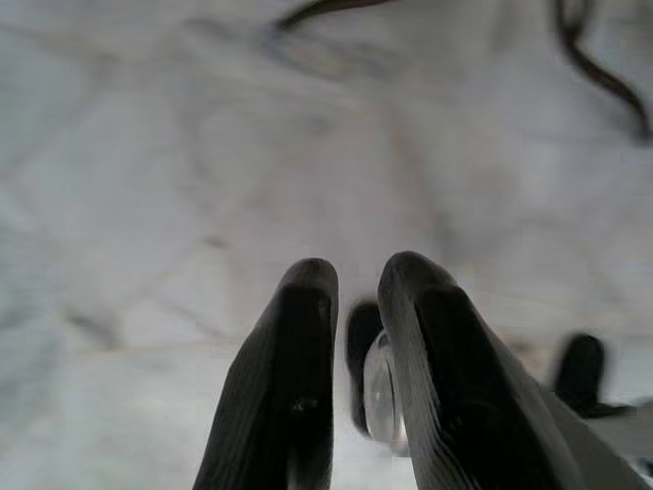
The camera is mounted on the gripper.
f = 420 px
How far from the camera would you say the pale floor @ (154, 153) is? -> around 84.3 centimetres
Depth of pixel (380, 158) from the viewer? -> around 82.0 centimetres
Less than 60 centimetres from the camera: is that where pixel (541, 157) is? -> no
In this picture, how far from the camera is pixel (104, 96)? -> around 85.9 centimetres
I'm wondering how far the pale floor @ (154, 153) is from pixel (404, 115). -> around 51.1 centimetres
